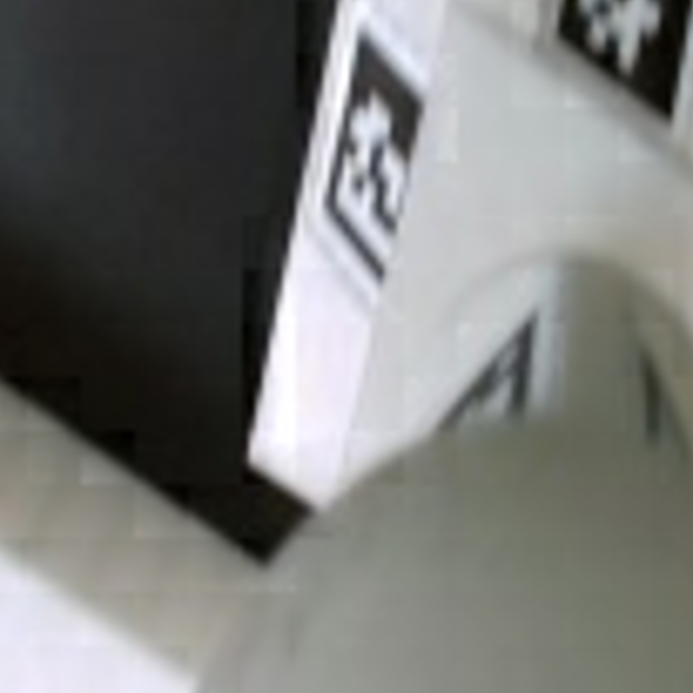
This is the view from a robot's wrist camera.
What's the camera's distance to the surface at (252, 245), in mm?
About 201 millimeters.
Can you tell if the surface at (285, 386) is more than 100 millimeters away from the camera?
yes
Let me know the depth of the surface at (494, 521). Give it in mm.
The depth is 70 millimeters.
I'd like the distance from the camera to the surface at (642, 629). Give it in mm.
Close to 65 millimeters.
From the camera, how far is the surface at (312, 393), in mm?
About 193 millimeters from the camera.
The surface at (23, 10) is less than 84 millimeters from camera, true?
no
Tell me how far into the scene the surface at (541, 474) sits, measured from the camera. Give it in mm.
The camera is 73 millimeters from the surface at (541, 474).
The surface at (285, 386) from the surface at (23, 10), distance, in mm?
58 millimeters
